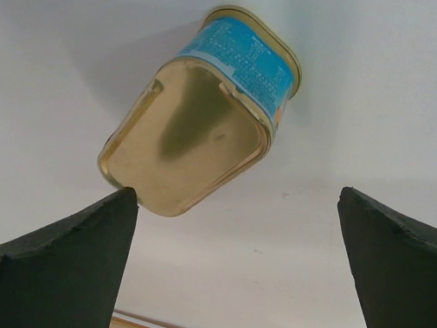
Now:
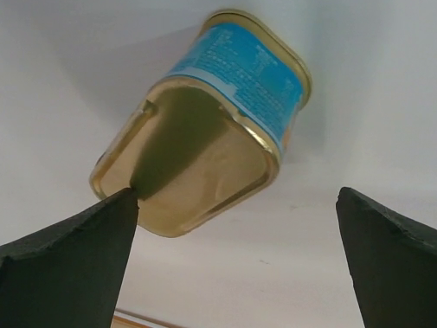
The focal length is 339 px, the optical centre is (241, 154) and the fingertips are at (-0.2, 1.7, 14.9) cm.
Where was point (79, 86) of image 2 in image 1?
[87, 80]
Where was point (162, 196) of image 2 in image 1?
[164, 175]
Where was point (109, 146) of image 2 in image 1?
[118, 126]
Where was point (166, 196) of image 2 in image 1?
[168, 175]
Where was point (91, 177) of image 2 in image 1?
[99, 158]
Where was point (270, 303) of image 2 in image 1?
[265, 296]
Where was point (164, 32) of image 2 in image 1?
[169, 26]
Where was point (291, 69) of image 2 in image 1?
[283, 59]
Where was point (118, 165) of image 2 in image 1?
[126, 144]
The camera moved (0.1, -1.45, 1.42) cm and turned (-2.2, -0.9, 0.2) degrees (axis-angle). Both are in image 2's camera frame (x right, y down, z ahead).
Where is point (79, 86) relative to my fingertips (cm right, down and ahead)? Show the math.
In image 1: (87, 80)
Lens distortion: small
Without the rotation = (87, 80) rotated by (2.2, 0.9, -0.2) degrees = (92, 67)
Parallax in y = 67 - 86 = -19 px
Pixels from centre = 67 - 154 = -87 px
Depth = (focal length * move down - pixels from centre * move ahead) / parallax = (339 * (-1.45) - (-87) * 1.42) / (-19) = (-491.55 - (-123.54)) / (-19) = -368.01 / (-19) = 19.4 cm
Right of the camera = (x - centre x) * depth / focal length = (79 - 241) * 19.4 / 339 = -9.3 cm
Down from the camera = (y - centre y) * depth / focal length = (86 - 154) * 19.4 / 339 = -3.9 cm
Offset = (right, down, depth) - fingertips = (-9.3, -3.9, 19.4) - (-0.2, 1.7, 14.9) = (-9.1, -5.6, 4.5) cm
Between the fingers? no
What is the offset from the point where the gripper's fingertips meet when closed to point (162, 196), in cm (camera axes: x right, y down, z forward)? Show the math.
In image 1: (164, 175)
Lens distortion: small
Without the rotation = (164, 175) rotated by (2.2, 0.9, -0.2) degrees = (170, 162)
Parallax in y = 162 - 196 = -34 px
Pixels from centre = 162 - 154 = 8 px
Depth = (focal length * move down - pixels from centre * move ahead) / parallax = (339 * (-1.45) - 8 * 1.42) / (-34) = (-491.55 - 11.36) / (-34) = -502.91 / (-34) = 14.8 cm
Right of the camera = (x - centre x) * depth / focal length = (162 - 241) * 14.8 / 339 = -3.4 cm
Down from the camera = (y - centre y) * depth / focal length = (196 - 154) * 14.8 / 339 = 1.8 cm
Offset = (right, down, depth) - fingertips = (-3.4, 1.8, 14.8) - (-0.2, 1.7, 14.9) = (-3.2, 0.1, -0.1) cm
Between the fingers? maybe
